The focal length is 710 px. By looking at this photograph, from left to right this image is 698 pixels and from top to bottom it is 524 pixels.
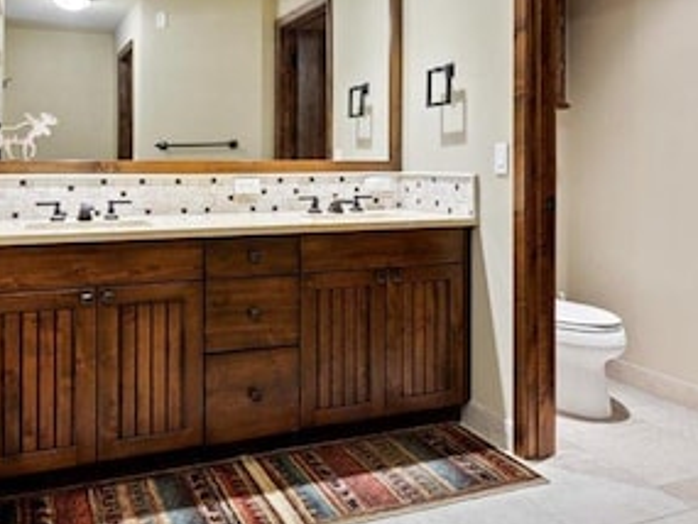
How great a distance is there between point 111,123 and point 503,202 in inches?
62.5

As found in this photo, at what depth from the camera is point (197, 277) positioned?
242cm

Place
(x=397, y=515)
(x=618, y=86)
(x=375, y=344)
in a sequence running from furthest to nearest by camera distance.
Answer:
(x=618, y=86)
(x=375, y=344)
(x=397, y=515)

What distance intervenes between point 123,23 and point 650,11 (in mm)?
2364

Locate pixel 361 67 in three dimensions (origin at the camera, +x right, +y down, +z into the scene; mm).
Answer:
(54, -911, 3217)

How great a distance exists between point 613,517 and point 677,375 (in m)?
1.24

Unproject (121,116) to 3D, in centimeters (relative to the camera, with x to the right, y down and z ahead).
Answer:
(-94, -60, 282)

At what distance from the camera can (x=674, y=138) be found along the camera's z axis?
3186mm

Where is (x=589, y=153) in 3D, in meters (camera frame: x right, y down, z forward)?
(1.21, -0.57, 3.65)

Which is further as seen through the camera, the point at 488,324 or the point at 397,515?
the point at 488,324

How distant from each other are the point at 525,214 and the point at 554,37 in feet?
2.15

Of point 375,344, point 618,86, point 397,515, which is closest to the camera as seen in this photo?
point 397,515

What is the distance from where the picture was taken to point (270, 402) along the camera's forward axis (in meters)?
2.60

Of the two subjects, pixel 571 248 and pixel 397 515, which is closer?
pixel 397 515

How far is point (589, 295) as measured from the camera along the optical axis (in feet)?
12.3

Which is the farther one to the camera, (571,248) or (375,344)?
(571,248)

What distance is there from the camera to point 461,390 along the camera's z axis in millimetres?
2970

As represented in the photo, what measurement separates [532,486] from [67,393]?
1.55 m

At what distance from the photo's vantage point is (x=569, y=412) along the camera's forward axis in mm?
3177

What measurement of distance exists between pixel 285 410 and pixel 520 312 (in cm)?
92

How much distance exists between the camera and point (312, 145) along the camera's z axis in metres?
3.19

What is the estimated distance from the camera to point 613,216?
355cm

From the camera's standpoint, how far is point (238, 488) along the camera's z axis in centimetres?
243
